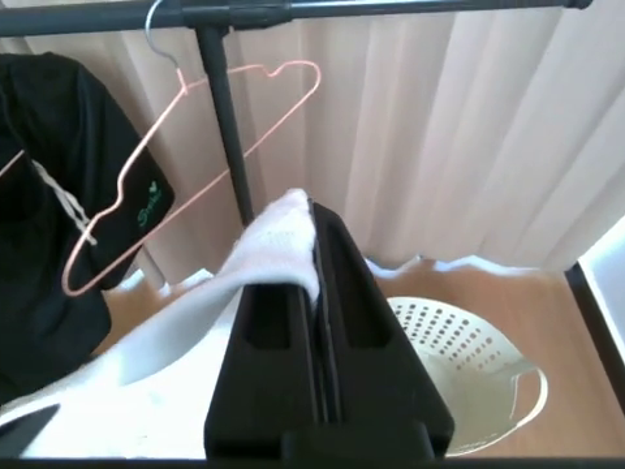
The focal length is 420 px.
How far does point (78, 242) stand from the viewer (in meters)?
0.631

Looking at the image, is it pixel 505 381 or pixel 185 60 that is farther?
pixel 505 381

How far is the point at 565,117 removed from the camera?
3.137 ft

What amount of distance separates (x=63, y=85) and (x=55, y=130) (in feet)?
0.199

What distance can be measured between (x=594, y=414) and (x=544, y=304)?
355 millimetres

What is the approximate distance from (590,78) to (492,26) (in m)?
0.255

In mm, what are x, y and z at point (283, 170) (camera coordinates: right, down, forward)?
(-78, -166, 1094)

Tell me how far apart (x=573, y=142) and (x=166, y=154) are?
941 mm

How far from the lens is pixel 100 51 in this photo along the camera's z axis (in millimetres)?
731

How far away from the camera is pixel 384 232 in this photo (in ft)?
4.410

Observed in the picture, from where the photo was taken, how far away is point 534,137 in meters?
1.004

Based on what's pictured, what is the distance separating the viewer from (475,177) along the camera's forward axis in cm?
112.5

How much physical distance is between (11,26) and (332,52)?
0.579 metres

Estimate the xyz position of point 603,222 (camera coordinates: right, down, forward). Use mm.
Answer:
(838, -36, 1306)

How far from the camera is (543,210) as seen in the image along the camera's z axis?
4.107 ft

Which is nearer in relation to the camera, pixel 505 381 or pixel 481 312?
pixel 505 381

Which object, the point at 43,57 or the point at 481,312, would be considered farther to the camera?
the point at 481,312

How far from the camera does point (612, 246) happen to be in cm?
134.7

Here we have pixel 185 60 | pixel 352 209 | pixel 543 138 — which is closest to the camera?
pixel 185 60

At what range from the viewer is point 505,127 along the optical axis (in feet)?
3.191

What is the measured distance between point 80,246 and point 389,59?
647mm

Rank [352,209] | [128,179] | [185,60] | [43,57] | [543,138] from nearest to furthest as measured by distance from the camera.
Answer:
[43,57] < [128,179] < [185,60] < [543,138] < [352,209]

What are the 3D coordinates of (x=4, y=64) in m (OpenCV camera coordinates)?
(-0.374, -0.207, 0.475)
